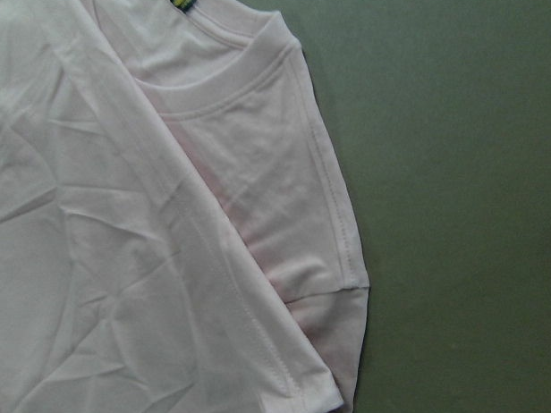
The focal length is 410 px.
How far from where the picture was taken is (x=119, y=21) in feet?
0.858

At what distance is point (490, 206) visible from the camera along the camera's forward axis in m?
0.187

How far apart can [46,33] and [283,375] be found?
270 mm

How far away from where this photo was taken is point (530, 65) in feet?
0.605

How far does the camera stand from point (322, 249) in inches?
8.25

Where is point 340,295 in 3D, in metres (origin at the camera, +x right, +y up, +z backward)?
(0.032, -0.044, -0.205)

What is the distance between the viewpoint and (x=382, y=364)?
19.8 centimetres

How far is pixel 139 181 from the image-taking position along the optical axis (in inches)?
9.74

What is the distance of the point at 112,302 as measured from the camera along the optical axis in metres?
0.250

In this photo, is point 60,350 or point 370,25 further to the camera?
point 60,350

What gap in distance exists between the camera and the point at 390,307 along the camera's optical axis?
0.651ft

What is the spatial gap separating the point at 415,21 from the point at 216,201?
0.450 feet

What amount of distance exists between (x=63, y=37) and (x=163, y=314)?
0.196m

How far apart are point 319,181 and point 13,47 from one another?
24.6 cm

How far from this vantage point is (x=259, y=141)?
0.734 ft

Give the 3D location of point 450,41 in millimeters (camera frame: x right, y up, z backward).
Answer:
(83, 78, -196)

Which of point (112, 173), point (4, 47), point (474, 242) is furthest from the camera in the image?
point (4, 47)

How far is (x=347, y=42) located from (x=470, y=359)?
0.163 m

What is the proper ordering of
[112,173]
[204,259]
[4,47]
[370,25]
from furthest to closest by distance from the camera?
[4,47]
[112,173]
[204,259]
[370,25]

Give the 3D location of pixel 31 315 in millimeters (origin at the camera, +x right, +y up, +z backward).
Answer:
(-160, -71, -270)

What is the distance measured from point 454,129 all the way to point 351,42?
0.068 metres

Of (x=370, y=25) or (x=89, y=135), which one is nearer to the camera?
(x=370, y=25)

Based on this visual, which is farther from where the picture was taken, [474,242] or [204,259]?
[204,259]
